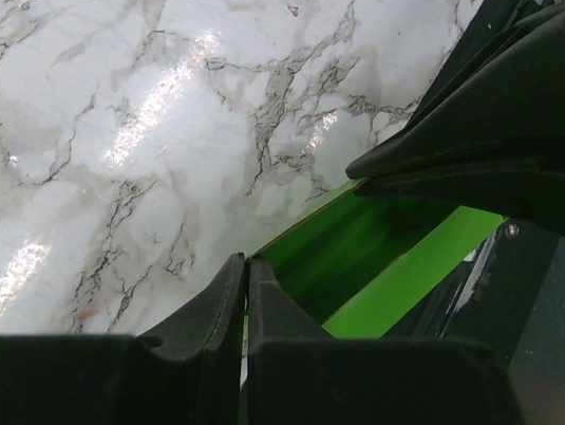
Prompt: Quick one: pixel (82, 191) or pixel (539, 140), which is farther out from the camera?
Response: pixel (82, 191)

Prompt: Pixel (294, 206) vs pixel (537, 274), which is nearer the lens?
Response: pixel (294, 206)

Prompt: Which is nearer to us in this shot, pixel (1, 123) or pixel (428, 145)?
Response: pixel (428, 145)

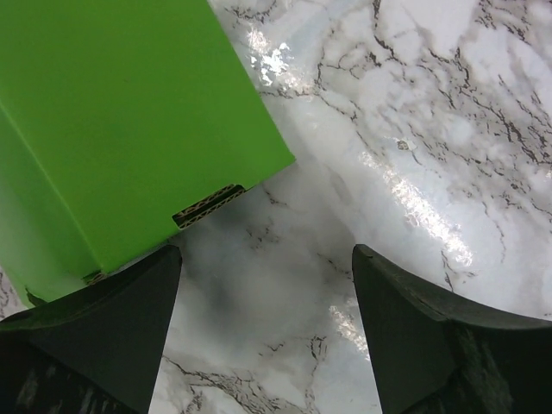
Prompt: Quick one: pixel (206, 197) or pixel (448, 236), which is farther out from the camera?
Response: pixel (448, 236)

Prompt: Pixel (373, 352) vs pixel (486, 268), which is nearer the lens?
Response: pixel (373, 352)

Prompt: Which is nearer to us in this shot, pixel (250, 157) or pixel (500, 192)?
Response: pixel (250, 157)

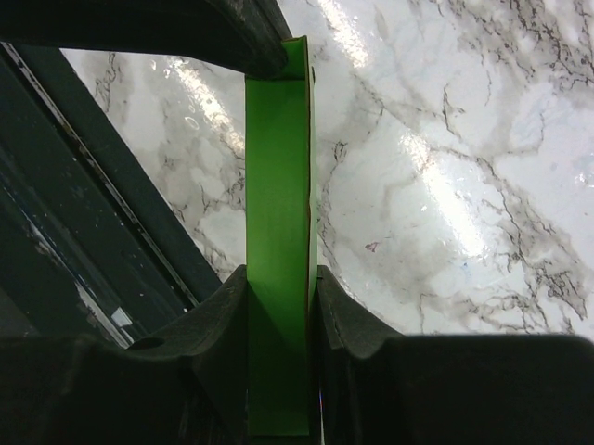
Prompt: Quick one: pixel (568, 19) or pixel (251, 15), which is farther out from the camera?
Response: pixel (568, 19)

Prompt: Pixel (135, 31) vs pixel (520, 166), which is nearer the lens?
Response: pixel (135, 31)

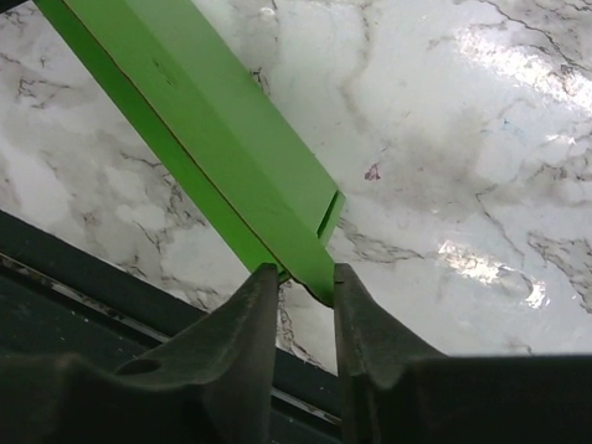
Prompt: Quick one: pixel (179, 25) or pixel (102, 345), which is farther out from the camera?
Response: pixel (102, 345)

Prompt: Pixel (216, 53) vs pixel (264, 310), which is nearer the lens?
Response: pixel (264, 310)

